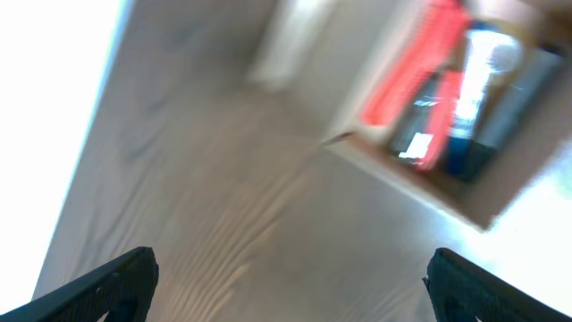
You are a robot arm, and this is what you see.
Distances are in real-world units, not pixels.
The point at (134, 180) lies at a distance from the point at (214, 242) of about 16.6 cm.
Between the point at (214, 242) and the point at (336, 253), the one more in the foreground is the point at (336, 253).
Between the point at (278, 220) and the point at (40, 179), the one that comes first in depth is the point at (278, 220).
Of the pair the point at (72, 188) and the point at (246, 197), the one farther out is the point at (72, 188).
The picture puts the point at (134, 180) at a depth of 45.8 cm.
